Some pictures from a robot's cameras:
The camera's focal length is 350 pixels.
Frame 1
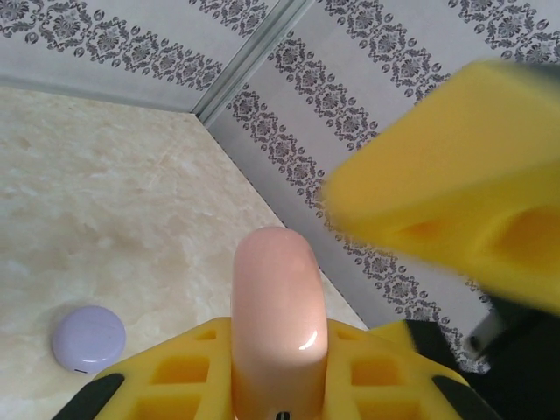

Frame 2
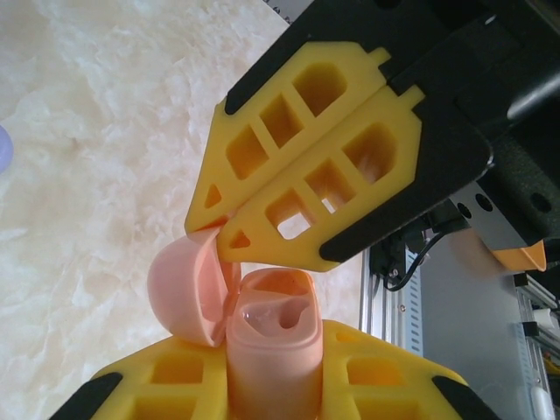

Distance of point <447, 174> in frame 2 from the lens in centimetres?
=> 6.6 cm
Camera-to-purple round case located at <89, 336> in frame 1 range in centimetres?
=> 24.5 cm
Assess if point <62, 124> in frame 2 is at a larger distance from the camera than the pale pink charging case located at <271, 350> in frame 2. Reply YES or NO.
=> YES
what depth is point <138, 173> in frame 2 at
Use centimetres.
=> 31.1 cm
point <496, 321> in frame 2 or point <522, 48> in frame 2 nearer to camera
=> point <522, 48> in frame 2
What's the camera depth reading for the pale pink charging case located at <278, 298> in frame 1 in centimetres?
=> 6.7 cm
